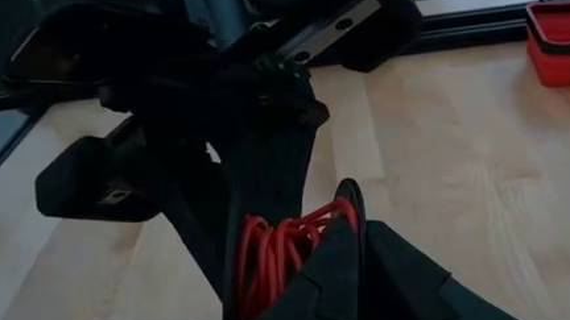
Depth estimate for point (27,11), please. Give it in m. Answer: The depth is 0.135 metres.
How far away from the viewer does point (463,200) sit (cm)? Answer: Roughly 33.0 centimetres.
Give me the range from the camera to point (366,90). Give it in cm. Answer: 48.6 centimetres from the camera.
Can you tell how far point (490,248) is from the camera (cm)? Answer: That's 29.0 centimetres.
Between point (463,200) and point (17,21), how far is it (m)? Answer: They're about 0.305 metres apart.
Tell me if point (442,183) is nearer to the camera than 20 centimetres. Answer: No.
